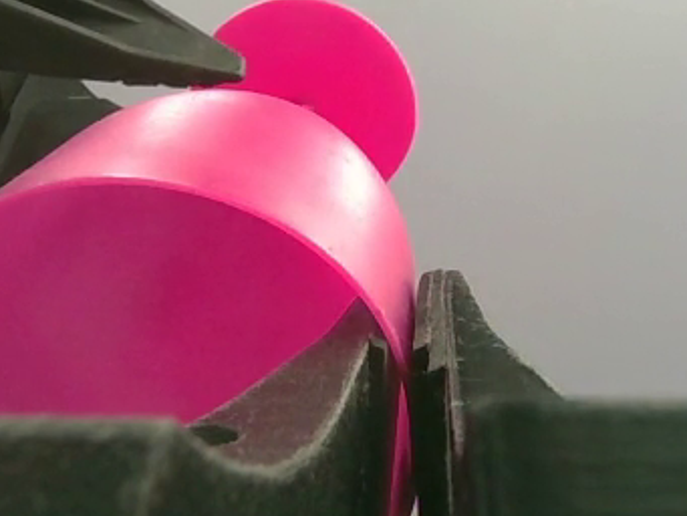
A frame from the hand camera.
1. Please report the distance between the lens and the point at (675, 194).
Approximately 68.0 cm
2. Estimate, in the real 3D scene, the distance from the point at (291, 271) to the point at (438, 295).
Approximately 2.7 cm
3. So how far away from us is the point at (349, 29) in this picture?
Approximately 24.5 cm
